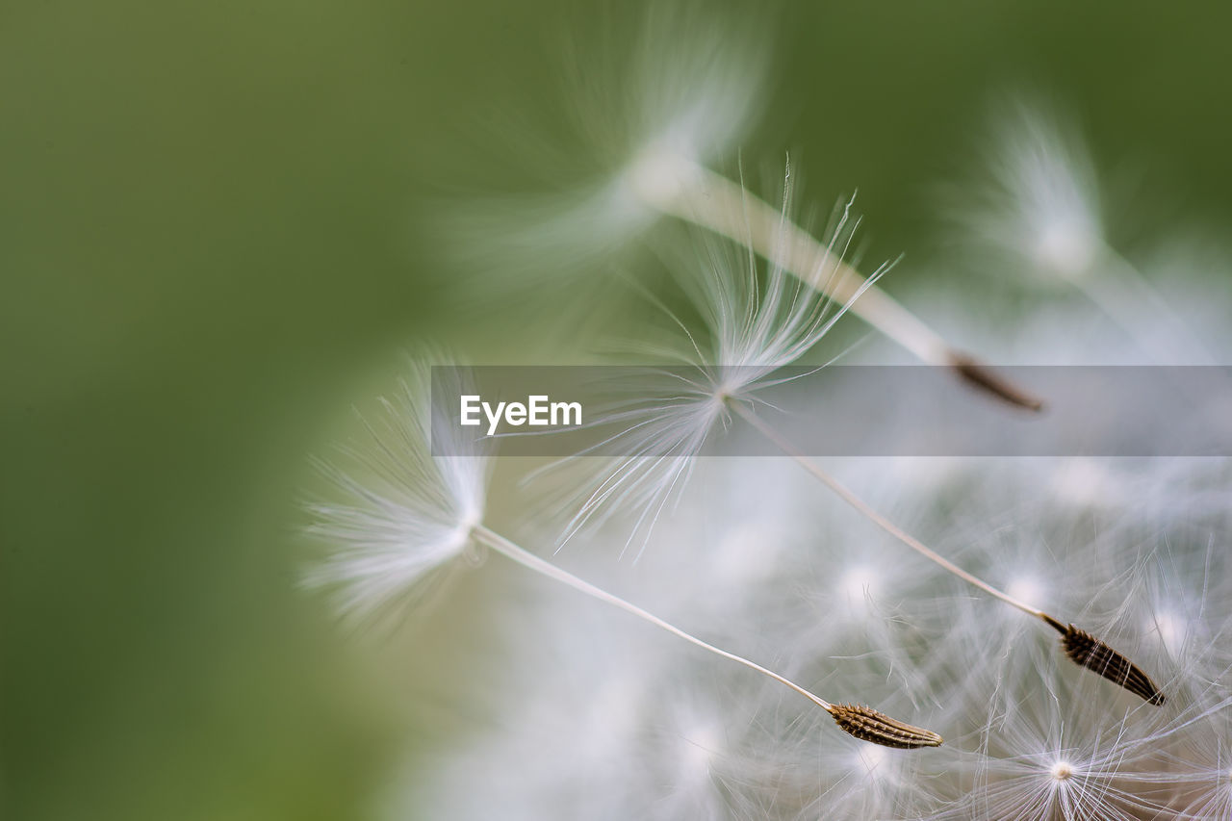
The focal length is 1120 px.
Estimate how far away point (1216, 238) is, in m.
0.041
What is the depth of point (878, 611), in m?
0.033
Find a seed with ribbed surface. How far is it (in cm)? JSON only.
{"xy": [881, 728], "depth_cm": 2.9}
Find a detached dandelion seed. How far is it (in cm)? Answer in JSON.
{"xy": [453, 526], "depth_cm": 3.4}
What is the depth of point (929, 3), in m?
0.044
